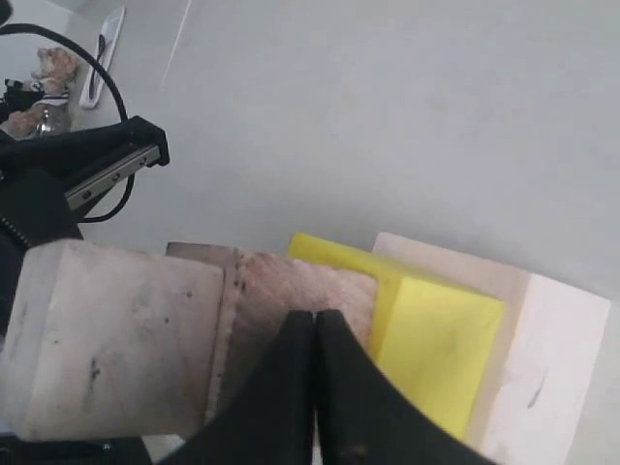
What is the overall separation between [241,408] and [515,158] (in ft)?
0.809

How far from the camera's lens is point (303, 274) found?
5.00 inches

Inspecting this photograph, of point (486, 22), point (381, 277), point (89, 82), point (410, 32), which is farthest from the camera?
point (89, 82)

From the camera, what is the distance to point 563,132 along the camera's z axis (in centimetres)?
25.9

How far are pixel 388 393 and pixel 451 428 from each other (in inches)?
4.04

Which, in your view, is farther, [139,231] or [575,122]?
[139,231]

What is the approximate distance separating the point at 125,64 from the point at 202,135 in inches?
18.59

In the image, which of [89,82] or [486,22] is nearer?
[486,22]

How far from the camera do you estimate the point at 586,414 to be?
0.219m

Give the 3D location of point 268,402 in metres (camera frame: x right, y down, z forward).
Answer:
(-0.006, 0.031, 0.077)

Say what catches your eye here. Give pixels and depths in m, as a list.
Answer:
- medium cube (295,292): 0.125 m

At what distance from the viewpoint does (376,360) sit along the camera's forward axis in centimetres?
13.8

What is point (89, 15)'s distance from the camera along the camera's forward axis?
1.373 meters

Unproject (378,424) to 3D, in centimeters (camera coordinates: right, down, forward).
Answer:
(1.0, 3.1, 7.0)

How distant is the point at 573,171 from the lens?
250 mm

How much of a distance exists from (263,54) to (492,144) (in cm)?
31.8

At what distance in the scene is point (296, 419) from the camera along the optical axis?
0.072 m

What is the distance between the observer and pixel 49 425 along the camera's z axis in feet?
0.325
